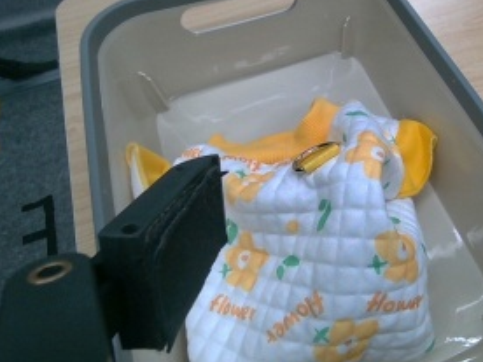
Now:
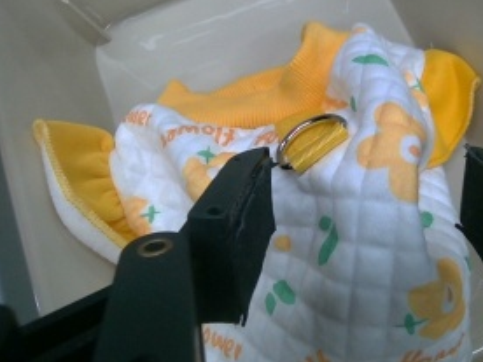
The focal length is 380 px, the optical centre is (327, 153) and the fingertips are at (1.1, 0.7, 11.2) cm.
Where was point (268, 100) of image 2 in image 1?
[285, 147]
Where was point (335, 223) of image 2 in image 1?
[329, 201]
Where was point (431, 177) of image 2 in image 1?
[402, 203]
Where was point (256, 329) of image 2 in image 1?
[268, 291]
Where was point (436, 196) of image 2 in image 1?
[404, 212]
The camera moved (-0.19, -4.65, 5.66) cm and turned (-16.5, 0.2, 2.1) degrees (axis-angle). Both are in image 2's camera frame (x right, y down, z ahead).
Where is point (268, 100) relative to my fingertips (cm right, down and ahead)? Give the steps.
In image 1: (285, 147)
Lens distortion: small
With the camera's turn undone = (285, 147) rotated by (16.5, -0.2, -2.1) degrees = (279, 36)
Disparity in y = 36 - 100 = -64 px
Pixels from centre = 36 - 153 = -117 px
Depth = (focal length * move down - pixels from centre * move ahead) / disparity = (380 * (-4.65) - (-117) * 5.66) / (-64) = (-1767 - (-662.22)) / (-64) = -1104.78 / (-64) = 17.3 cm
Right of the camera = (x - centre x) * depth / focal length = (268 - 327) * 17.3 / 380 = -2.7 cm
Down from the camera = (y - centre y) * depth / focal length = (100 - 153) * 17.3 / 380 = -2.4 cm
From the fingertips = (right, down, depth) - fingertips = (-2.7, -2.4, 17.3) - (1.1, 0.7, 11.2) = (-3.8, -3.1, 6.1) cm
Between the fingers? no
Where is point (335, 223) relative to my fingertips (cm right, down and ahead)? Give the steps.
In image 1: (329, 201)
Lens distortion: small
With the camera's turn undone = (329, 201) rotated by (16.5, -0.2, -2.1) degrees = (327, 91)
Disparity in y = 91 - 223 = -132 px
Pixels from centre = 91 - 153 = -62 px
Depth = (focal length * move down - pixels from centre * move ahead) / disparity = (380 * (-4.65) - (-62) * 5.66) / (-132) = (-1767 - (-350.92)) / (-132) = -1416.08 / (-132) = 10.7 cm
Right of the camera = (x - centre x) * depth / focal length = (335 - 327) * 10.7 / 380 = 0.2 cm
Down from the camera = (y - centre y) * depth / focal length = (223 - 153) * 10.7 / 380 = 2.0 cm
From the fingertips = (right, down, depth) - fingertips = (0.2, 2.0, 10.7) - (1.1, 0.7, 11.2) = (-0.9, 1.3, -0.5) cm
Between the fingers? maybe
